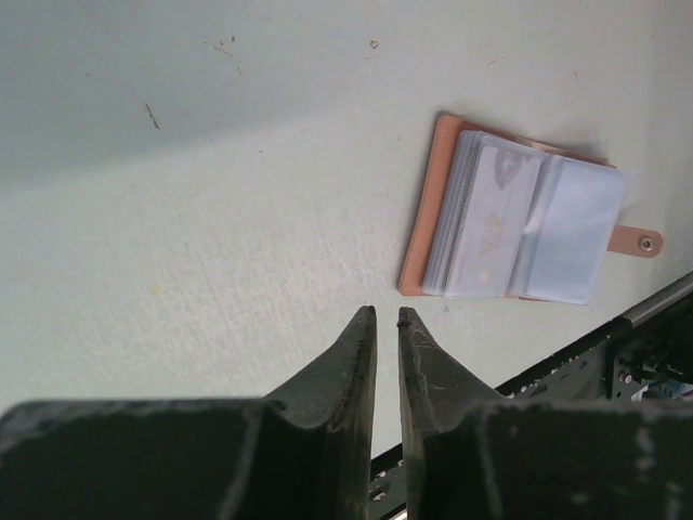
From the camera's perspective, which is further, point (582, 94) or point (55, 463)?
point (582, 94)

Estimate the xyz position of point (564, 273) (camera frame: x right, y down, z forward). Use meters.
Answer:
(0.150, 0.009, 0.305)

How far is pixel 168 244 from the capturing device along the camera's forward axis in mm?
212

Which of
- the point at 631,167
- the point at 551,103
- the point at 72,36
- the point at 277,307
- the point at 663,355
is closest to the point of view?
the point at 72,36

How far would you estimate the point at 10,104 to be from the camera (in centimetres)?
17.5

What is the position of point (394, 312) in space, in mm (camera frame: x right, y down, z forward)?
(30, 32, 278)

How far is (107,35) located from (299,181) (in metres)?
0.093

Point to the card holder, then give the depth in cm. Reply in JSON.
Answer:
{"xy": [520, 222], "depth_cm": 28.3}

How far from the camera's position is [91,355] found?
21.4cm

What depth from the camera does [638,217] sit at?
0.354 m

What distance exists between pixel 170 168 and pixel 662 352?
441mm

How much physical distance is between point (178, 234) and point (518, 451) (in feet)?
0.665

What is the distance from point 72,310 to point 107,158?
0.065 m

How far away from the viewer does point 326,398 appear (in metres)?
0.078

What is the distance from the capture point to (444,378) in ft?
0.280

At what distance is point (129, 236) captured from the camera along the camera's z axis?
0.204 metres

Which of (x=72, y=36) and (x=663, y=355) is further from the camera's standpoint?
(x=663, y=355)

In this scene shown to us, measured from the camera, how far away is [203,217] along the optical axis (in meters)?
0.214

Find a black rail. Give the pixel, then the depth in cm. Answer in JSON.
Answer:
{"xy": [678, 314], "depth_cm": 41.1}
